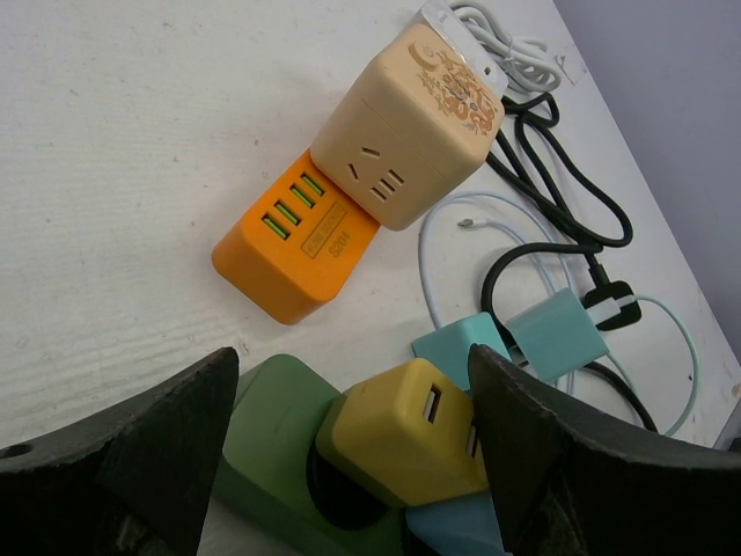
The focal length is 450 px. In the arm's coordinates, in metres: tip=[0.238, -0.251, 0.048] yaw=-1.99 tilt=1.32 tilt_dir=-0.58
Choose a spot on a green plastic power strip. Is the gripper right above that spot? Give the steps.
Green plastic power strip: at (284, 400)
Spot straight below the gripper: (319, 371)
Error right in the picture ≈ -0.013 m
Error up in the picture ≈ -0.012 m
Picture right, in the arm's axes = (cos(yaw), sin(yaw)) = (cos(-1.99), sin(-1.99)) = (-0.407, -0.913)
Picture up, in the arm's axes = (-sin(yaw), cos(yaw)) = (0.913, -0.407)
Move = error right × picture right + error up × picture up = -0.013 × (-0.407, -0.913) + (-0.012) × (0.913, -0.407) = (-0.006, 0.017) m
Target = tip + move = (0.238, -0.251) + (-0.006, 0.017) = (0.232, -0.234) m
Distance to move = √((-0.006)² + 0.017²) = 0.018 m
Lined up (within 0.02 m)? 0.018 < 0.02, so yes
